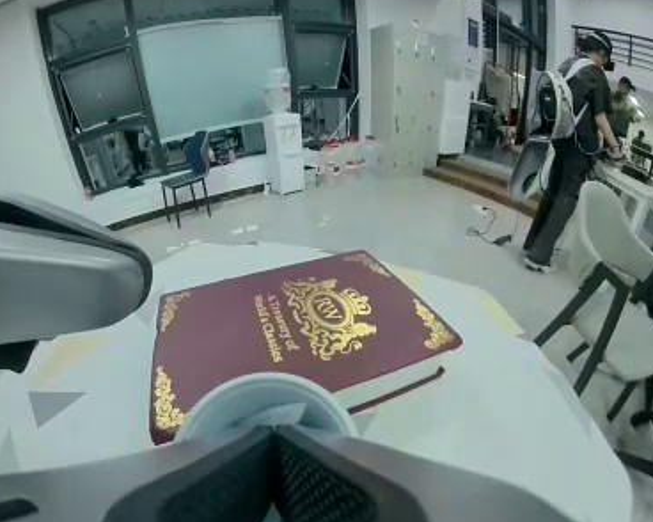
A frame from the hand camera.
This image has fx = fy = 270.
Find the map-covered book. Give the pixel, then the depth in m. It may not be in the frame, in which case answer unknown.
unknown

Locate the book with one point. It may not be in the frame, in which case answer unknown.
<293, 320>

